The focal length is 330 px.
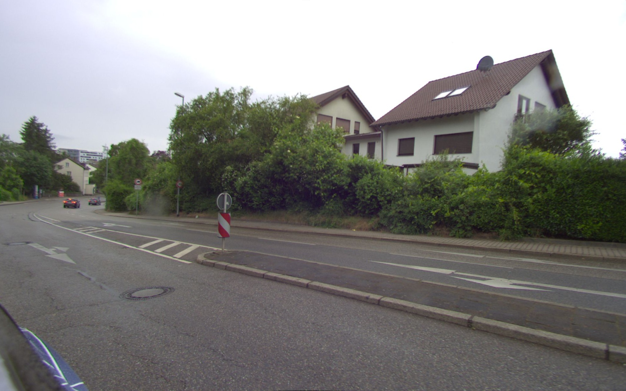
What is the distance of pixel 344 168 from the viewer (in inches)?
652

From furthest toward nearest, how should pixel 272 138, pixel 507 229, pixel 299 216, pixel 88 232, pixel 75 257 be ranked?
1. pixel 272 138
2. pixel 299 216
3. pixel 88 232
4. pixel 507 229
5. pixel 75 257

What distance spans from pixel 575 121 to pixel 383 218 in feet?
28.9

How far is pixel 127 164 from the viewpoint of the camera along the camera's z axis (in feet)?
158

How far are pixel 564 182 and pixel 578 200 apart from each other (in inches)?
27.4

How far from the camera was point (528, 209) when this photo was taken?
11.7 meters

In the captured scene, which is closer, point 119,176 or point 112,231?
point 112,231

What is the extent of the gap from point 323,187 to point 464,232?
7.45 m

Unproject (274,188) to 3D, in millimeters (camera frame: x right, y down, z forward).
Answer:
(-2094, -373, 20404)

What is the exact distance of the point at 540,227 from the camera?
37.1ft

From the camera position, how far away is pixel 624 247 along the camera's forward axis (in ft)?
32.7

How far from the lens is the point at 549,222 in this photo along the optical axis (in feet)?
36.4

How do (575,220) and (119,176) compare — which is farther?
(119,176)

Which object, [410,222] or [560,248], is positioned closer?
[560,248]

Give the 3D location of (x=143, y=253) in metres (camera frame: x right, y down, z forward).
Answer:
(-4.67, 1.61, 9.22)

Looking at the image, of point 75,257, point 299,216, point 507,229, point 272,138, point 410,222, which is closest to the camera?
point 75,257

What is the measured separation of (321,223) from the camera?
692 inches

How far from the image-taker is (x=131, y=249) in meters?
9.93

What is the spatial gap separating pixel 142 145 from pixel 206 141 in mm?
31915

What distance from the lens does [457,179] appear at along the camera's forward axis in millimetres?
14367

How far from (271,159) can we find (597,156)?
1407 centimetres

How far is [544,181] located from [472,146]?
401 inches

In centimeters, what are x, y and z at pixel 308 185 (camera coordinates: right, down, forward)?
(2, -47, 1829)
